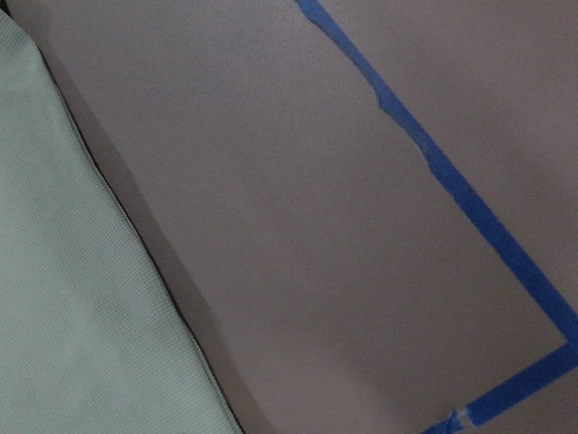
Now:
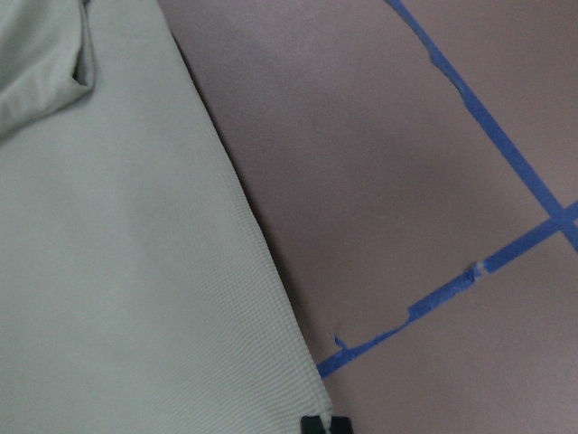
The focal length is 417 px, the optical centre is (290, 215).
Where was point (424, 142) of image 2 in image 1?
[374, 224]
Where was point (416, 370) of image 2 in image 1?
out of view
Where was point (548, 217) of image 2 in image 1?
[565, 341]
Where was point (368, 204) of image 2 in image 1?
[297, 315]
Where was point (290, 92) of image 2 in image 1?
[191, 155]
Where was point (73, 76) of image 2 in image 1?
out of view
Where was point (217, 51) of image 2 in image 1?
[101, 101]
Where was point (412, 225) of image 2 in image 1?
[359, 348]
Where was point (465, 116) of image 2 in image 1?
[431, 185]
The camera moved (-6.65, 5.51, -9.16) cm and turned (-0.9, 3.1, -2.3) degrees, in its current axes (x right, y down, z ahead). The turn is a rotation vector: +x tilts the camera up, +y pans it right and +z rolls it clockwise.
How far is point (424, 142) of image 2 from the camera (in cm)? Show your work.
Same point in image 1: (374, 224)
Lens distortion: small
With the camera's turn undone = (374, 224) rotated by (0.9, -3.1, 2.3) degrees = (350, 220)
Disparity in y = 220 - 142 = 78 px
Pixels from centre = 220 - 215 = 5 px
Depth = (focal length × move down - pixels from centre × move ahead) / disparity = (417 × 5.51 - 5 × (-9.16)) / 78 = (2297.67 - (-45.8)) / 78 = 2343.47 / 78 = 30.0 cm
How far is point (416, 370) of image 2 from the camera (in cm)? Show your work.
Same point in image 1: out of view, so can't triangulate
Estimated depth ≈ 28.3 cm
